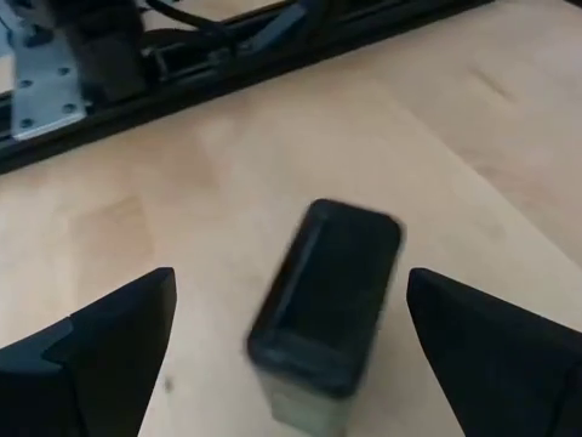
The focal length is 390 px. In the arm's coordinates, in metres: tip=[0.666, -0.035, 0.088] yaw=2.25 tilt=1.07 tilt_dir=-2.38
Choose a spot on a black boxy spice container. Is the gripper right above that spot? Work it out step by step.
Black boxy spice container: pixel (327, 301)
Where the gripper would land: (291, 290)
Error right in the picture ≈ 0.009 m
Error up in the picture ≈ -0.005 m
Picture right, in the arm's axes = (cos(yaw), sin(yaw)) = (cos(2.25), sin(2.25)) = (-0.628, 0.778)
Picture up, in the arm's axes = (-sin(yaw), cos(yaw)) = (-0.778, -0.628)
Move = error right × picture right + error up × picture up = 0.009 × (-0.628, 0.778) + (-0.005) × (-0.778, -0.628) = (-0.002, 0.010) m
Target = tip + move = (0.666, -0.035) + (-0.002, 0.010) = (0.664, -0.025) m
Distance to move = √((-0.002)² + 0.010²) = 0.010 m
Lined up (within 0.02 m)? 0.010 < 0.02, so yes
